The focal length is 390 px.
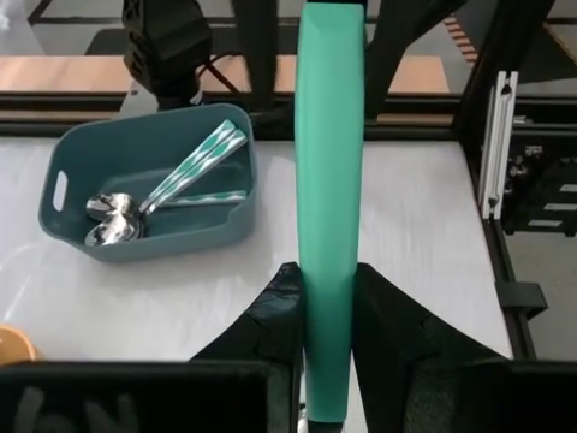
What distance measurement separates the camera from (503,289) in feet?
1.21

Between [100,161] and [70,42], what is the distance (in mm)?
2302

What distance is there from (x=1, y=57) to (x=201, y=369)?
81.2cm

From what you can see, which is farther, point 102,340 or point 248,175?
point 248,175

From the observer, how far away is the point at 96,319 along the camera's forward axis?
376 millimetres

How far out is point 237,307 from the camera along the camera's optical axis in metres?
0.38

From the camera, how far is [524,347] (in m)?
0.34

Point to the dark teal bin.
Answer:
(156, 181)

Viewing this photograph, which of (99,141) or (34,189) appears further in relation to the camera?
(34,189)

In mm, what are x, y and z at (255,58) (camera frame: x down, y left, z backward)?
(-46, 10, -114)

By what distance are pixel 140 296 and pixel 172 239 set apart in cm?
6.9

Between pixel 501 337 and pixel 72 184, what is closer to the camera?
pixel 501 337

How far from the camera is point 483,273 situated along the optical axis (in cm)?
38.2

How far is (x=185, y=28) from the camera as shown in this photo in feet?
1.32

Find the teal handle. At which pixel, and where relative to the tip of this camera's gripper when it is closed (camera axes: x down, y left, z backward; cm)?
(326,349), offset (1.2, 0.0, 1.7)

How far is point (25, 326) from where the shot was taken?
375 mm

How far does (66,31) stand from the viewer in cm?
232.2

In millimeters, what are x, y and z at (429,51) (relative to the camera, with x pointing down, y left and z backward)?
(-250, -214, -592)

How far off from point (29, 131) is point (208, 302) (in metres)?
0.37
